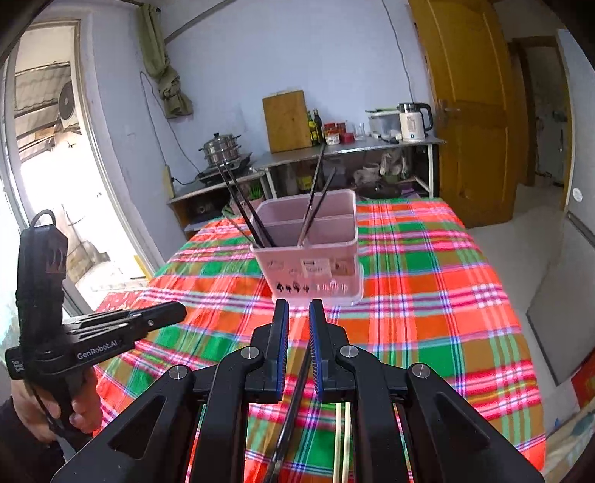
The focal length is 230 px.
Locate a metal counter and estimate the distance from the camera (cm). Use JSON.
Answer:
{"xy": [347, 150], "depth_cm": 121.9}

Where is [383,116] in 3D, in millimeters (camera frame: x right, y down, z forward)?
(556, -817, 1279)

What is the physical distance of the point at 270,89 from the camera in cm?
145.2

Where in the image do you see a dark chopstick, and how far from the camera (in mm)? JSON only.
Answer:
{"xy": [295, 403], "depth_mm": 219}

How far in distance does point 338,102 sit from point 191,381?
1785 millimetres

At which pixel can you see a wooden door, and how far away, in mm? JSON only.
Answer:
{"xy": [472, 108], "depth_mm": 1019}

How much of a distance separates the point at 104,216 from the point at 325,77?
1.85 metres

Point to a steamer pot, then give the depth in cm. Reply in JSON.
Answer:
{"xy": [221, 148], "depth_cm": 139.9}

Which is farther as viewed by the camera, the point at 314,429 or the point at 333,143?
the point at 333,143

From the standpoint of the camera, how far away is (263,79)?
4.634 ft

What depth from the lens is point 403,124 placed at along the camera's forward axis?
1134 millimetres

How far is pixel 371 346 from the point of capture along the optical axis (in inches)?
10.29

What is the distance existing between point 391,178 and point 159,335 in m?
1.62

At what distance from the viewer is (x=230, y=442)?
0.131ft

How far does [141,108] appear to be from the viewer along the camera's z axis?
1.12m

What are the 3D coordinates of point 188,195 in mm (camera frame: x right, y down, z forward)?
(-721, -310, 1405)

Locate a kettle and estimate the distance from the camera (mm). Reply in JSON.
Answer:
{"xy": [412, 122], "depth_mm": 1082}

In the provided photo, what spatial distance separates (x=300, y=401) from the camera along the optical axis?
8.67 inches

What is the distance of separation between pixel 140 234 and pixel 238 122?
1.09m

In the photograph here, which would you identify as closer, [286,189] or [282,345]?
[282,345]

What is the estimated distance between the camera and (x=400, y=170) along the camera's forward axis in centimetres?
152.6

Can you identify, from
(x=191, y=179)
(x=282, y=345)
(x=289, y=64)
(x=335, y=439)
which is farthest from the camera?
(x=191, y=179)
